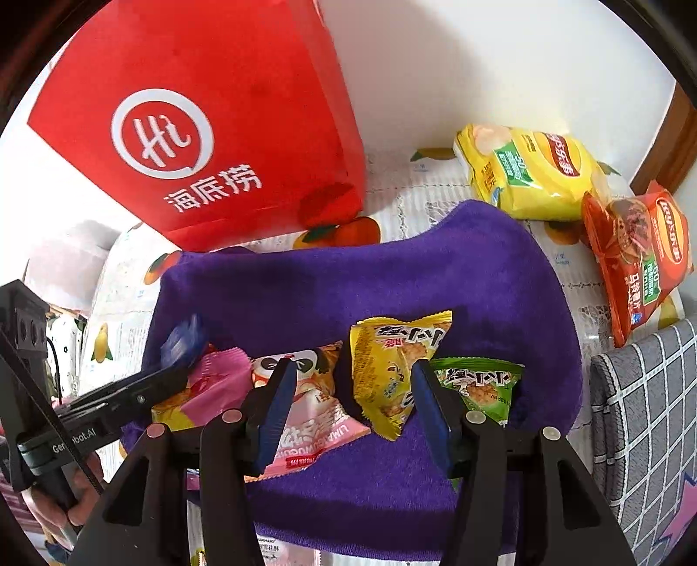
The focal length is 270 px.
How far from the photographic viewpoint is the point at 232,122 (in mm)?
125

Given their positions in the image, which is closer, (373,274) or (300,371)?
(300,371)

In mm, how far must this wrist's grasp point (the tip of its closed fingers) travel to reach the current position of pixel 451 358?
67

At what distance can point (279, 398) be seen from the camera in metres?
0.094

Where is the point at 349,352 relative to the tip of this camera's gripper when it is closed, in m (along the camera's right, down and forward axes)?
(-0.004, 0.003, 0.060)

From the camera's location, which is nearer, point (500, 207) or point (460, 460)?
point (460, 460)

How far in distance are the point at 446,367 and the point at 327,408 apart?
75mm

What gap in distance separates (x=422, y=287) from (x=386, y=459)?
12.5cm

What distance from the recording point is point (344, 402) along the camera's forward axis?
0.578 ft

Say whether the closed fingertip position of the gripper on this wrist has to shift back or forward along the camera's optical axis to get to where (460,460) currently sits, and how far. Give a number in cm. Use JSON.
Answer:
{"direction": "back", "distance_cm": 6.7}

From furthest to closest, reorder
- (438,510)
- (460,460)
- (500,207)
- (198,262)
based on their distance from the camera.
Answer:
(198,262), (500,207), (438,510), (460,460)

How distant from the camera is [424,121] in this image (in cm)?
24.0

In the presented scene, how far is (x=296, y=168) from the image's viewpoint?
0.562 ft

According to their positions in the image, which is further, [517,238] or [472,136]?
[472,136]

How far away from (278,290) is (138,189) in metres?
0.161

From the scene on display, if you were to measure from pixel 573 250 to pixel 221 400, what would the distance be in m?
0.313

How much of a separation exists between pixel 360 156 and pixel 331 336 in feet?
0.572

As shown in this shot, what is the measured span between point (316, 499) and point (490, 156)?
0.306 m

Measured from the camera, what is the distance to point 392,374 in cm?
13.7

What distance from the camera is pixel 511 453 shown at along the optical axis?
0.061 m

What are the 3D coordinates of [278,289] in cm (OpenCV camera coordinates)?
(-6.2, -0.6, 21.5)

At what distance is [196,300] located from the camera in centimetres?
23.0

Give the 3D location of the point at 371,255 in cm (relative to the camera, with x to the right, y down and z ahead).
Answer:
(1.2, -2.9, 19.0)

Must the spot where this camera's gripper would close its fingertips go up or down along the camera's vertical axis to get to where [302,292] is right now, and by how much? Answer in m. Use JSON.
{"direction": "up", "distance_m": 0.040}

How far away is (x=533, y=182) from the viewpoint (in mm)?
173

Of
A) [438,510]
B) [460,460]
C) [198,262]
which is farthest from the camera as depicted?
[198,262]

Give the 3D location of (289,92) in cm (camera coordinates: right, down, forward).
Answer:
(-3.6, -11.3, 11.3)
